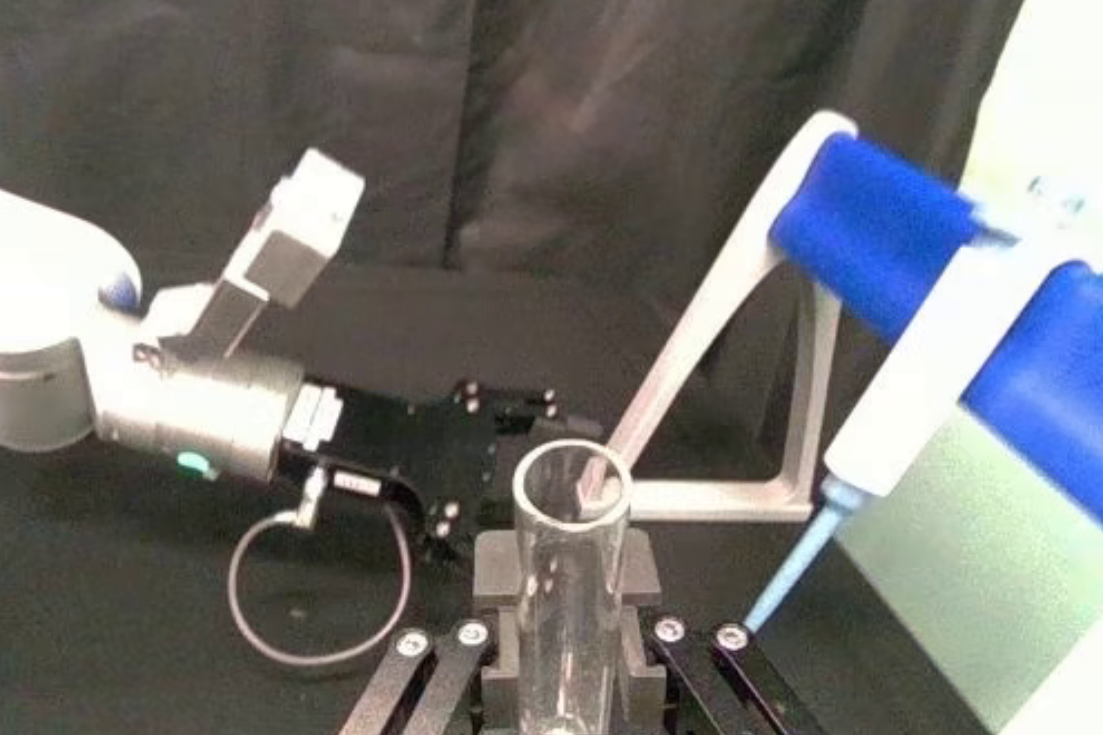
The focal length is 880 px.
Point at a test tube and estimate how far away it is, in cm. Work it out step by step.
Location: (569, 484)
Edge pixels: (522, 588), (618, 588)
Size in the image = 618 - 522 = 96 px
Real size ≈ 1.7 cm
Depth = focal length × real size / size in the image = 880 × 1.7 / 96 = 15.6 cm
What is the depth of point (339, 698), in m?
0.409
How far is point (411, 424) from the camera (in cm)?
41.4
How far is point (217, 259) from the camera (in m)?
0.796
